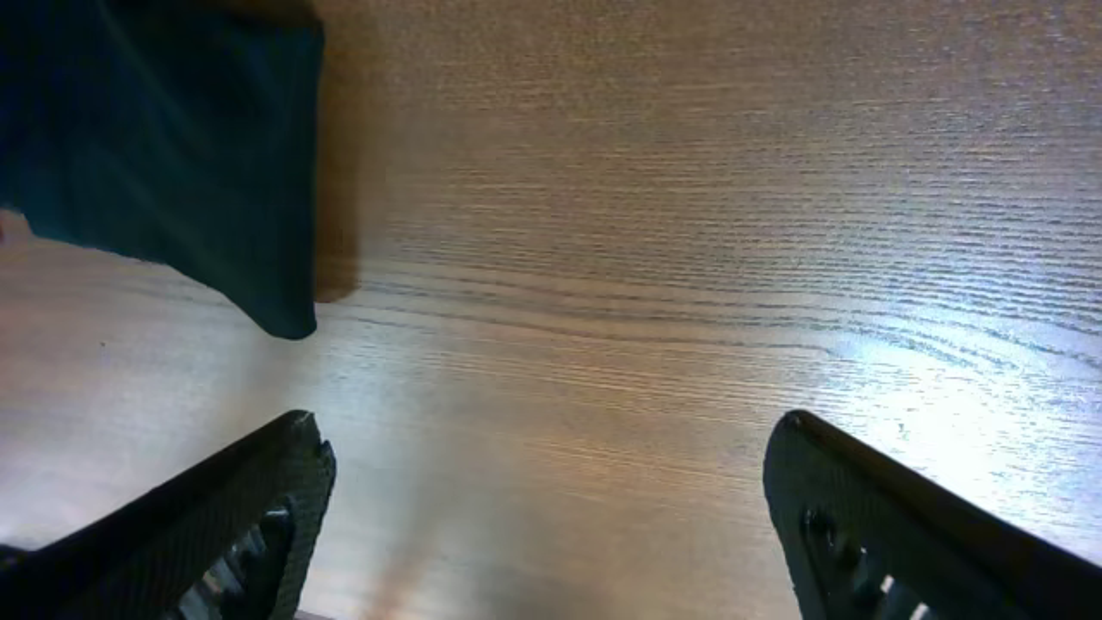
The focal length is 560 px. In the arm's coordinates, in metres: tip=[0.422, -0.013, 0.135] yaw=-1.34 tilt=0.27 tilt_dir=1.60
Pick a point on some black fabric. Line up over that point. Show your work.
Black fabric: at (159, 88)
Where the gripper would land: (645, 264)
Error right in the image ~ -0.204 m
Error up in the image ~ 0.066 m
Image right, in the arm's axes = (cos(yaw), sin(yaw)) = (cos(-1.34), sin(-1.34)) = (0.229, -0.973)
Image up, in the arm's axes = (-sin(yaw), cos(yaw)) = (0.973, 0.229)
Move = error right * image right + error up * image up = -0.204 * (0.229, -0.973) + 0.066 * (0.973, 0.229) = (0.018, 0.214) m
New position = tip + move = (0.422, -0.013) + (0.018, 0.214) = (0.440, 0.201) m
Length of the move = sqrt(0.018**2 + 0.214**2) = 0.215 m
Lined up already (within 0.02 m)? 0.215 >= 0.02, so no
